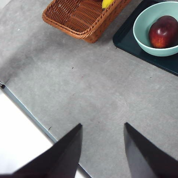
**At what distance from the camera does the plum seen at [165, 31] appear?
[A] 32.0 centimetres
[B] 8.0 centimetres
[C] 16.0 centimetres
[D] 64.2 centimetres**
A

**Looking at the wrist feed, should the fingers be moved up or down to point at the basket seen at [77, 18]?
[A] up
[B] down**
A

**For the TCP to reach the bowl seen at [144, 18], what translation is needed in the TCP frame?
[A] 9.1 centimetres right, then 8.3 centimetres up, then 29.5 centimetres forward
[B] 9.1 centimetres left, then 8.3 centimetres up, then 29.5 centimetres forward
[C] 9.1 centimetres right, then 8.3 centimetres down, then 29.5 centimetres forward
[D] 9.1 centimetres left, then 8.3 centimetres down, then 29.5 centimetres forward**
A

